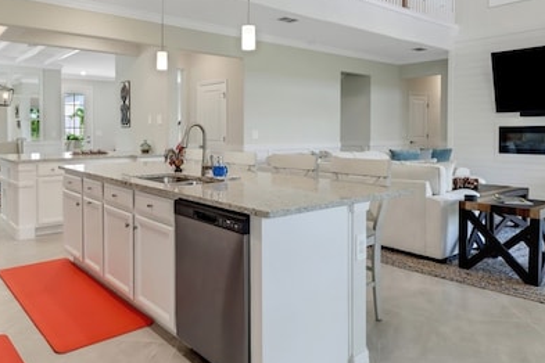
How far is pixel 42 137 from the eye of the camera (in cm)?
975

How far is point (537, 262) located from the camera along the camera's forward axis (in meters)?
3.64

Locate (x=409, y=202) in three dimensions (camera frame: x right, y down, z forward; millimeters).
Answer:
(1265, 190, 4269)

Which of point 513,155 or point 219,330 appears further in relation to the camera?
point 513,155

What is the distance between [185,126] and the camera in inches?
291

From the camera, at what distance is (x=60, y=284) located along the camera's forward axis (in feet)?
10.9

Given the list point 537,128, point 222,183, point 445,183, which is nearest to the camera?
point 222,183

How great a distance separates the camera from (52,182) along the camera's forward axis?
4.69 metres

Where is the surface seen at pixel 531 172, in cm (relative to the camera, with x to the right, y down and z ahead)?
(413, -17, 752)

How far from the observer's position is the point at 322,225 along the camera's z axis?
2113 millimetres

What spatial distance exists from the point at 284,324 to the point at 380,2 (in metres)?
5.41

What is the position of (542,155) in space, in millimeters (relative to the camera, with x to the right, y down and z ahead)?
(4247, -434, 7420)

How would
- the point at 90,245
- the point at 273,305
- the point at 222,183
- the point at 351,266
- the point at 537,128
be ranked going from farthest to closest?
the point at 537,128
the point at 90,245
the point at 222,183
the point at 351,266
the point at 273,305

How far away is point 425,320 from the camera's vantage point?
118 inches

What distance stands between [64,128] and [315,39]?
749cm

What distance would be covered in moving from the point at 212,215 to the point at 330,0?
4.27 meters

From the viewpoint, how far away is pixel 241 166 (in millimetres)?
3760

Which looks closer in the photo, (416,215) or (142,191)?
(142,191)

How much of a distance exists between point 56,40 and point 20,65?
200 inches

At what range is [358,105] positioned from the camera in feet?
30.2

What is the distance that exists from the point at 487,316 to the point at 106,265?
2.62 metres

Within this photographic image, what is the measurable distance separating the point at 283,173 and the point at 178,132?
9.97ft

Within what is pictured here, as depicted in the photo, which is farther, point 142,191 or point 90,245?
point 90,245
